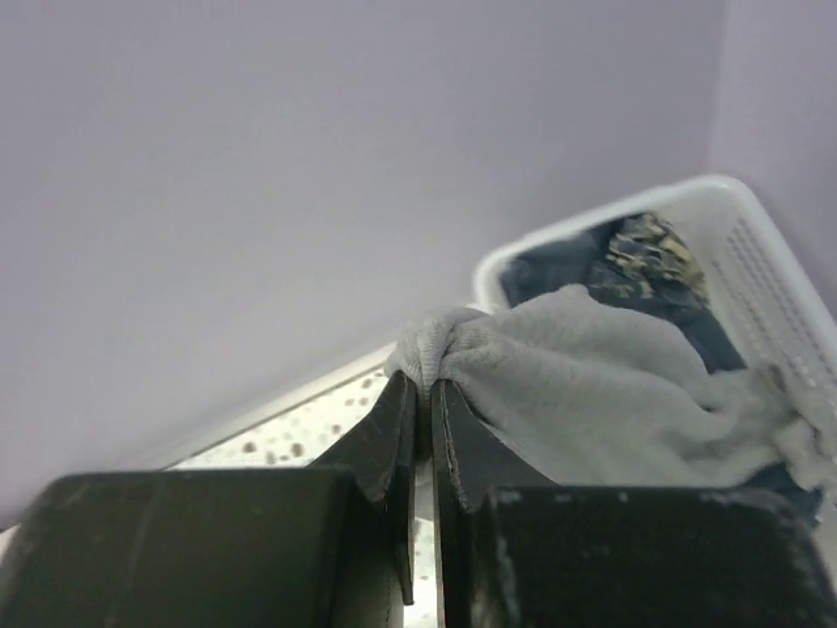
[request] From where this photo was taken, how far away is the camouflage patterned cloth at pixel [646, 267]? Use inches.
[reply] ~18.9 inches
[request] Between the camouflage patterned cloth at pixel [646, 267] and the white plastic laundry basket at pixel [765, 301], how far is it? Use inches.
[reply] ~4.0 inches
